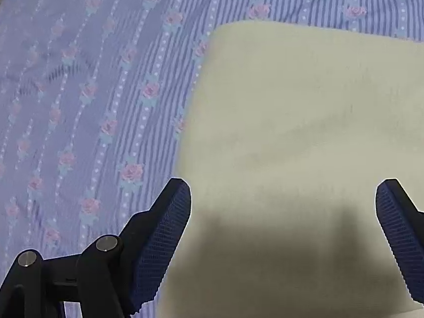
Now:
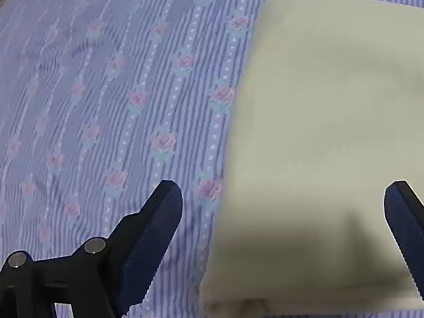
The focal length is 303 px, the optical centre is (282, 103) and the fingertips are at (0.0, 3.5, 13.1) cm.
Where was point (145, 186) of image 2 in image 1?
[115, 214]
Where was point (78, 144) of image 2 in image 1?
[55, 171]
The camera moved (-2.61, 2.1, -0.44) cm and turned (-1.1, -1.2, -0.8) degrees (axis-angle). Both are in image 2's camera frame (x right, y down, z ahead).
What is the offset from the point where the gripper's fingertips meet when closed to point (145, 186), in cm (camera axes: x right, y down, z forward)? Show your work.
Same point in image 1: (115, 214)
Lens distortion: too large to triangulate
Depth ≈ 23.2 cm
Right of the camera ≈ -11.6 cm
Down from the camera ≈ 7.0 cm
From the fingertips = (right, down, depth) - fingertips = (-11.6, 7.0, 23.2) - (0.0, 3.5, 13.1) = (-11.6, 3.5, 10.1) cm
Between the fingers? no
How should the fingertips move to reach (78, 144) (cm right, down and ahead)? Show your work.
Same point in image 1: (55, 171)
Lens distortion: too large to triangulate
Depth ≈ 25.5 cm
Right of the camera ≈ -20.8 cm
Down from the camera ≈ 4.2 cm
From the fingertips = (right, down, depth) - fingertips = (-20.8, 4.2, 25.5) - (0.0, 3.5, 13.1) = (-20.8, 0.7, 12.4) cm
Between the fingers? no
